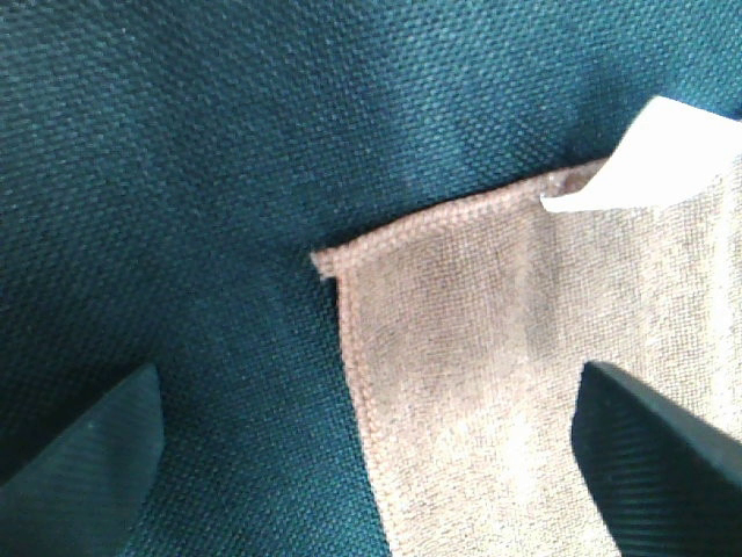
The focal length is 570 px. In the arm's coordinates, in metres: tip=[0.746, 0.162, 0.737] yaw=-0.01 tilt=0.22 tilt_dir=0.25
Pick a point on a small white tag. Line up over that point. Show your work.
Small white tag: at (676, 145)
Going straight down, the gripper lands at: (365, 396)
Error right in the image: about 0.064 m
Error up in the image: about 0.054 m
Image right, in the arm's axes = (cos(yaw), sin(yaw)) = (cos(-0.01), sin(-0.01)) = (1.000, -0.010)
Image up, in the arm's axes = (-sin(yaw), cos(yaw)) = (0.010, 1.000)
Move = error right * image right + error up * image up = 0.064 * (1.000, -0.010) + 0.054 * (0.010, 1.000) = (0.065, 0.053) m
Goal = tip + move = (0.746, 0.162) + (0.065, 0.053) = (0.811, 0.215) m
Length of the move = sqrt(0.065^2 + 0.053^2) = 0.084 m
Lined up already (within 0.02 m)? 0.084 >= 0.02, so no
